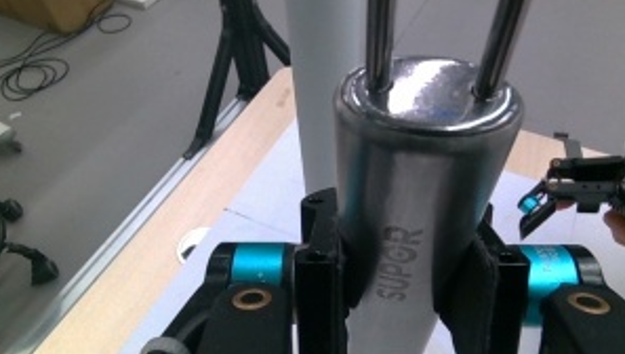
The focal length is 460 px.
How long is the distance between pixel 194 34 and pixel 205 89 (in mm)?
352

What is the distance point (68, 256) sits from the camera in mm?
1281

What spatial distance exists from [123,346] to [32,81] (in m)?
1.656

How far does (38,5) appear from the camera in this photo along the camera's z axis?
1.862m

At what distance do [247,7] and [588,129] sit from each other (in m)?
1.122

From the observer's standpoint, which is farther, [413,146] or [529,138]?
[529,138]

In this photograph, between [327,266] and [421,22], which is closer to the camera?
[327,266]

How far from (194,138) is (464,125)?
59.52 inches

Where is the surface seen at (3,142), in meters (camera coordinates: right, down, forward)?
(-0.968, -0.106, 1.514)

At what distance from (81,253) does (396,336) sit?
1.359m

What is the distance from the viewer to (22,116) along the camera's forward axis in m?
1.657

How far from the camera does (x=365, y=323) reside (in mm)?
100

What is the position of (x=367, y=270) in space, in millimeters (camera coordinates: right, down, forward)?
(11, 18, 86)

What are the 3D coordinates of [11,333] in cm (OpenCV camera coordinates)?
(-74.0, 38.8, 115.7)

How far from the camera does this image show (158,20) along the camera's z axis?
1983mm

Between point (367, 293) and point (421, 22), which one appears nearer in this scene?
point (367, 293)

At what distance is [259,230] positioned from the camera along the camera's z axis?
1.734ft

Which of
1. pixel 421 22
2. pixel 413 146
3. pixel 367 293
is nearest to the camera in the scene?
pixel 413 146

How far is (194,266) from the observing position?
50.5cm

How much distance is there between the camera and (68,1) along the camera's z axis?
1.891m

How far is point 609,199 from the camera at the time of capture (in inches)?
13.50

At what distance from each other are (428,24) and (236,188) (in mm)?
1440

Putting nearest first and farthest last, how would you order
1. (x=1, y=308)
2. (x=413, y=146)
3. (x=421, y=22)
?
1. (x=413, y=146)
2. (x=1, y=308)
3. (x=421, y=22)
